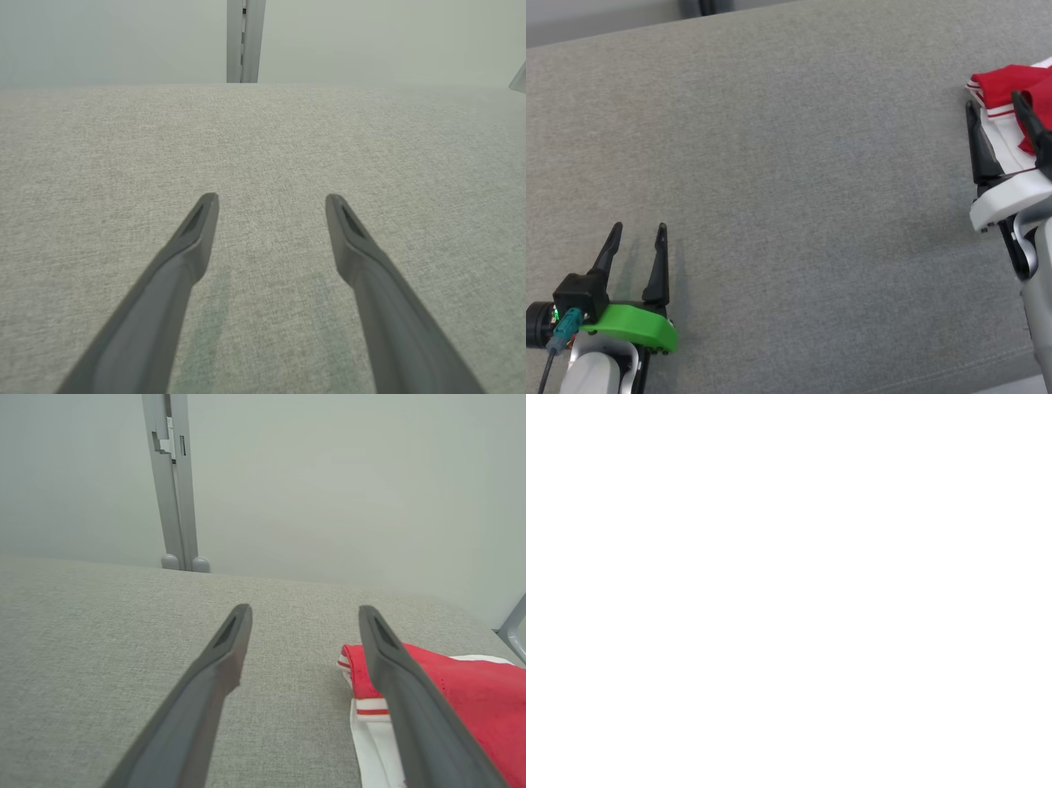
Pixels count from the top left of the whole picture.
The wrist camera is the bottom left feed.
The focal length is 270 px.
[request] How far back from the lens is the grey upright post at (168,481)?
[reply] The grey upright post at (168,481) has a depth from the camera of 59.3 cm.
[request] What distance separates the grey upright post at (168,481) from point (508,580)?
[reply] The straight-line distance between the grey upright post at (168,481) and point (508,580) is 88.6 cm.
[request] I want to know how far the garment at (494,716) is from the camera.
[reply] The camera sees the garment at (494,716) at a depth of 14.6 cm.
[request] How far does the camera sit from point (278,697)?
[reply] The photo places point (278,697) at a depth of 21.9 cm.
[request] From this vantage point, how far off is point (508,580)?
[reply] From the lens, point (508,580) is about 64.8 cm away.
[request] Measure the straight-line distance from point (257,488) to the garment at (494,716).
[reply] Measured point to point, point (257,488) and the garment at (494,716) are 55.2 cm apart.
